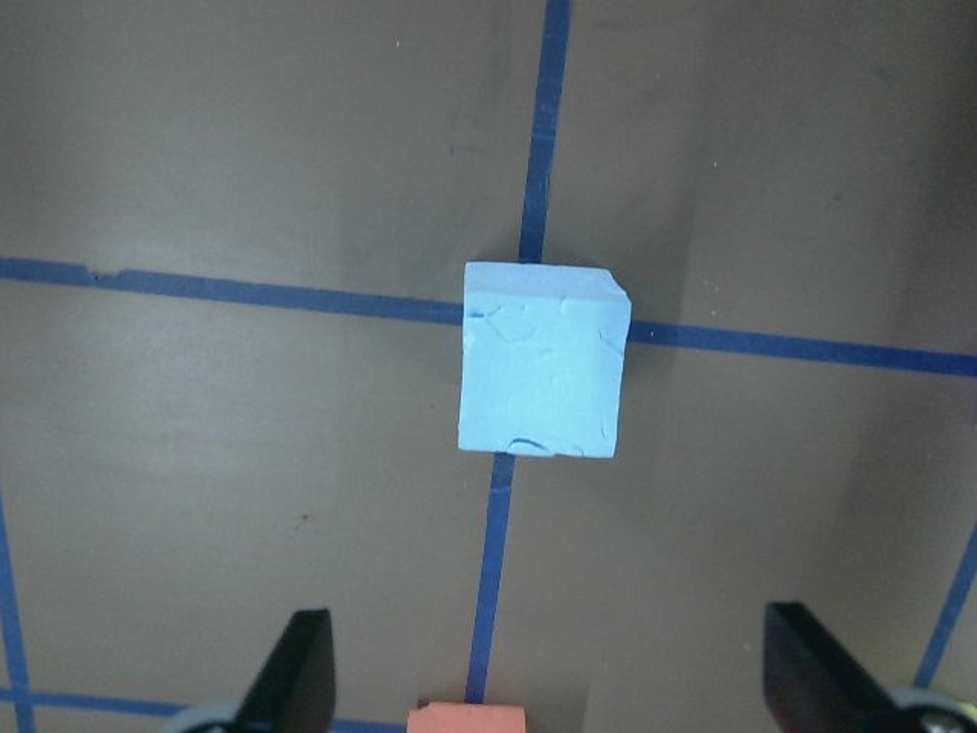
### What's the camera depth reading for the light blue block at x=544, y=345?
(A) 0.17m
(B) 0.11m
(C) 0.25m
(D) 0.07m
C

